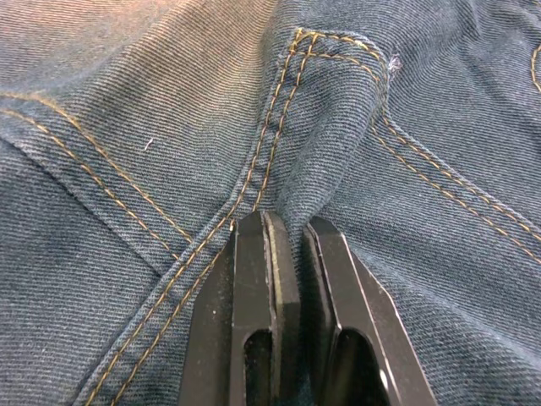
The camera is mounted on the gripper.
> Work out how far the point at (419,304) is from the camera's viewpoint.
3.4 inches, roughly.
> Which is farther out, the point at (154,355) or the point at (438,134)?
The point at (438,134), it's more distant.
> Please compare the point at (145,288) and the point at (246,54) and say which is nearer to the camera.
That's the point at (145,288).
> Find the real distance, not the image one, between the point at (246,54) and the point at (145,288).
It's about 3.3 inches.
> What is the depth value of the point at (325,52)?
4.0 inches, roughly.
